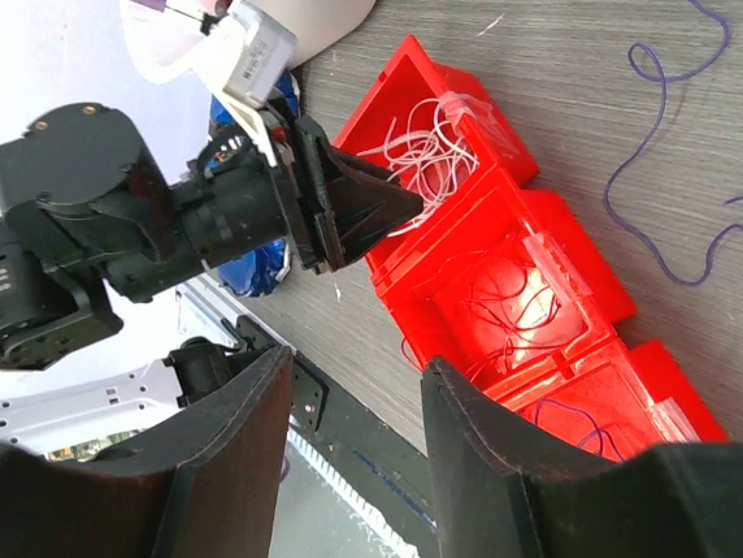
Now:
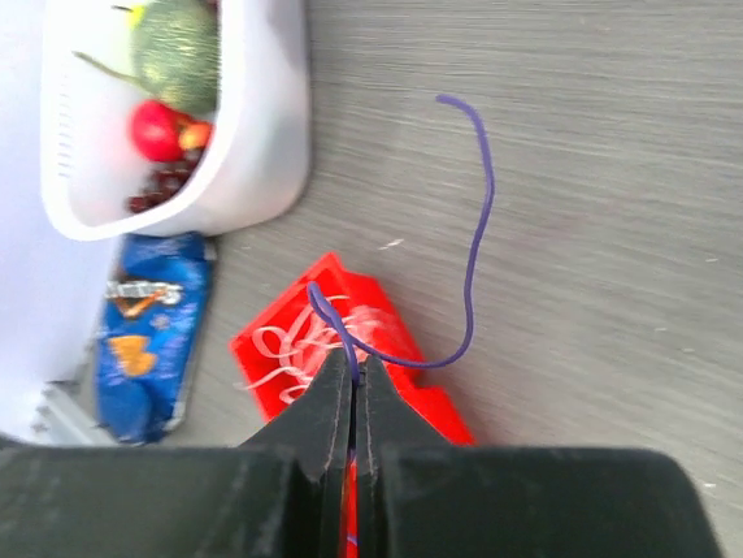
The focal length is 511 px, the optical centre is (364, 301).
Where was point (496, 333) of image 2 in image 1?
[628, 111]
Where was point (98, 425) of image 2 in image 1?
[221, 285]
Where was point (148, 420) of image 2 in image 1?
[258, 272]
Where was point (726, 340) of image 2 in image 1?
out of view
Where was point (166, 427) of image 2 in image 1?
[278, 276]
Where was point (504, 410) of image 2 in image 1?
[637, 208]
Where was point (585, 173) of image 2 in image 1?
out of view
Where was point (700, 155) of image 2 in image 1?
out of view
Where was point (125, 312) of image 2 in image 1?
hidden
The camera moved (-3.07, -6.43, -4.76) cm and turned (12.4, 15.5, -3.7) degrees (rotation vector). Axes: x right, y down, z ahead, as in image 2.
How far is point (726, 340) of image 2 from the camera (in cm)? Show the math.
In image 1: out of view, so can't triangulate
Estimated depth ≈ 33.9 cm
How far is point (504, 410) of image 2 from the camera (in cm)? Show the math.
In image 1: (637, 208)
Lens distortion: small
Corrected for the turn = (637, 208) rotated by (-12.4, -15.5, 3.7) degrees = (477, 335)
Disparity in y = 335 − 410 = -75 px
Pixels from centre = 335 − 301 = 34 px
Depth = (focal length × move down − pixels from centre × move ahead) / disparity = (511 × (-6.43) − 34 × (-4.76)) / (-75) = (-3285.73 − (-161.84)) / (-75) = -3123.89 / (-75) = 41.7 cm
